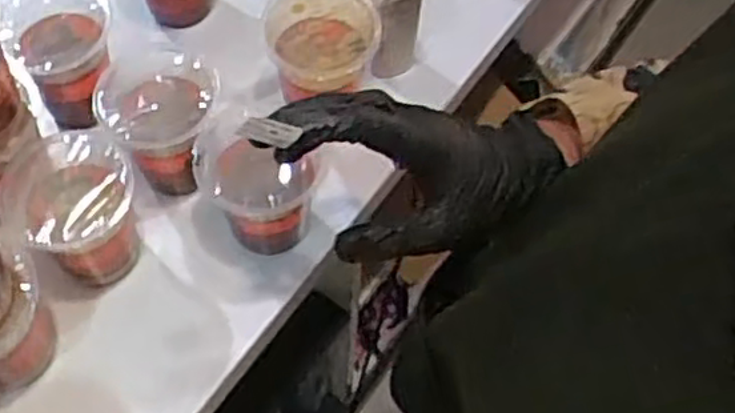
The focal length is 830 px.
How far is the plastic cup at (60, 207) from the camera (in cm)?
60.4
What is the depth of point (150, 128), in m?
0.589
